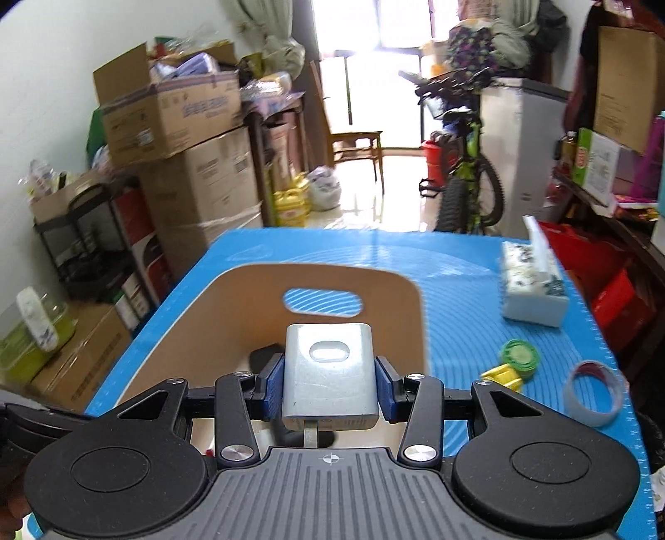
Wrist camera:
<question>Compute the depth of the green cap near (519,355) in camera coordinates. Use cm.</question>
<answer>Approximately 30.3cm.</answer>
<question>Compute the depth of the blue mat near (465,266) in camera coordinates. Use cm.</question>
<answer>Approximately 48.1cm.</answer>
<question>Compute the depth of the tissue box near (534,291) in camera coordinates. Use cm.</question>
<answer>Approximately 33.8cm.</answer>
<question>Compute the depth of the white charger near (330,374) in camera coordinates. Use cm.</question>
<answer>Approximately 11.9cm.</answer>
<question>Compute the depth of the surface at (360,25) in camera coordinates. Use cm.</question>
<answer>Approximately 212.5cm.</answer>
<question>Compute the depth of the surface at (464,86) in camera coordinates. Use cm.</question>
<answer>Approximately 103.2cm.</answer>
